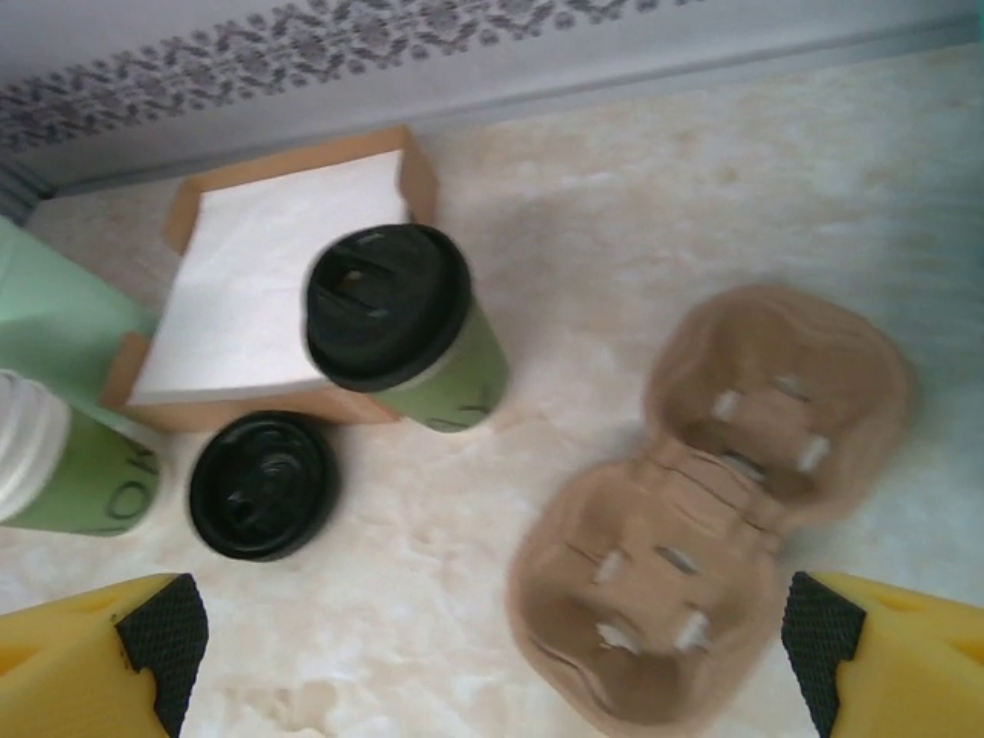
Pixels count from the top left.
If the camera were level and pointing due south, would the black lid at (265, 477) be toward the east or west?
east
To make the brown pulp cup carrier bump the black lid by a sideways shove, should the shove go rightward or leftward, as the camera sees it?
leftward
Which vertical edge of the frame is the closest one to the brown pulp cup carrier, left or right?
right
